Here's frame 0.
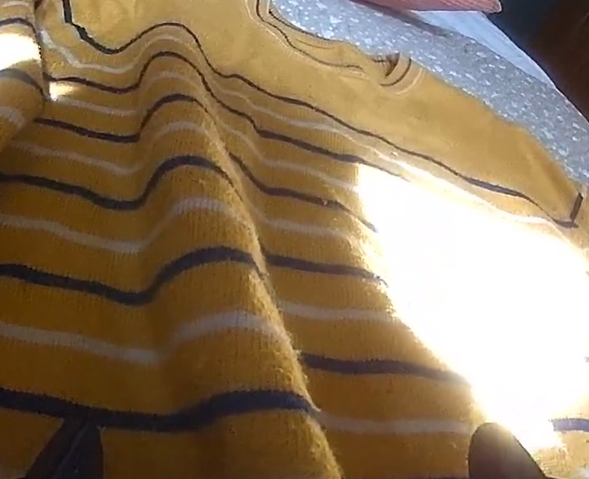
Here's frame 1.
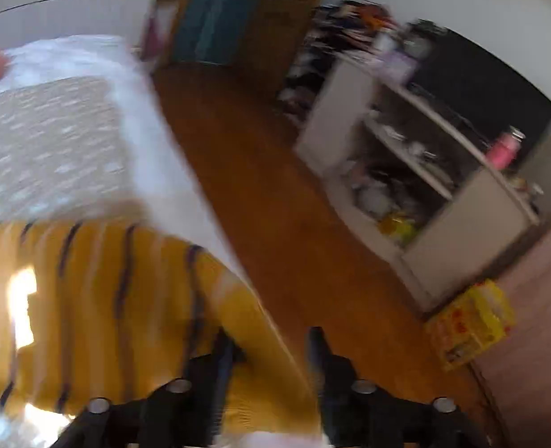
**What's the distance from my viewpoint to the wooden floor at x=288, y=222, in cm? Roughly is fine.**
111 cm

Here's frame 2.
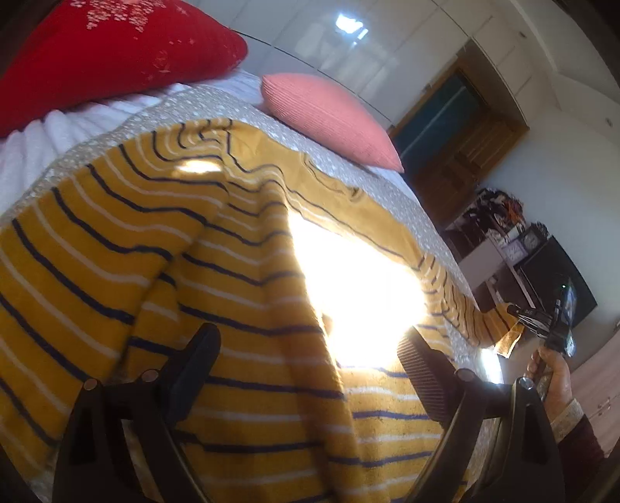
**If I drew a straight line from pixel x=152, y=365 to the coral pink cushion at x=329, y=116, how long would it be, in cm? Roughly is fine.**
55 cm

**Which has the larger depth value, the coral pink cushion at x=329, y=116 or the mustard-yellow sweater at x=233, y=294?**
the coral pink cushion

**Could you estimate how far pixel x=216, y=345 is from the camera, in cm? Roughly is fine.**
10 cm

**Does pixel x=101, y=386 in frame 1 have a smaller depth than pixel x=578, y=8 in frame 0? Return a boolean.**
true

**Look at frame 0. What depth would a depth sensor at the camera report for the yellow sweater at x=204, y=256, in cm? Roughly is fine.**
14 cm

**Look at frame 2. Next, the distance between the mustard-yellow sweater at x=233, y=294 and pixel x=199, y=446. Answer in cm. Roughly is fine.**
10 cm

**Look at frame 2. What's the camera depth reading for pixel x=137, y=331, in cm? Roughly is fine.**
9 cm

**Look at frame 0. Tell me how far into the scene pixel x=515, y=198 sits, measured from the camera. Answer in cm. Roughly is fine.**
30 cm

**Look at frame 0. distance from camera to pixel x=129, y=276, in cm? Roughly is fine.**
15 cm

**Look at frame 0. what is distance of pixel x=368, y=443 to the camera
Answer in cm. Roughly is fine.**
14 cm

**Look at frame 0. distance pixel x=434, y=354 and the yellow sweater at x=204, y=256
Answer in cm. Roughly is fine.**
9 cm

